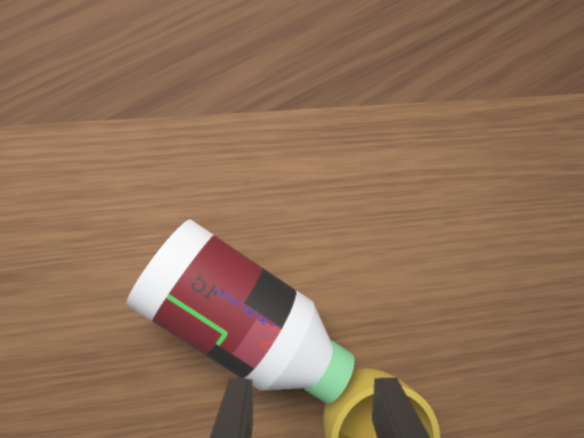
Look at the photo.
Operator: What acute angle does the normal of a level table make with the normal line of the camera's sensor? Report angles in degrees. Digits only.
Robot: 7
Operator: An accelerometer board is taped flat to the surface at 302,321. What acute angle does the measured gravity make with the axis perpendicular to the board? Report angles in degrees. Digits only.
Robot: 40
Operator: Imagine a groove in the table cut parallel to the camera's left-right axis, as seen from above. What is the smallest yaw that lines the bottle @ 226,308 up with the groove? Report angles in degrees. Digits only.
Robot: 34
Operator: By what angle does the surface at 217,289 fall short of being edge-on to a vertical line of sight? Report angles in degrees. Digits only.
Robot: 72
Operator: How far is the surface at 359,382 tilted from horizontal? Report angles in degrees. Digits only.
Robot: 87
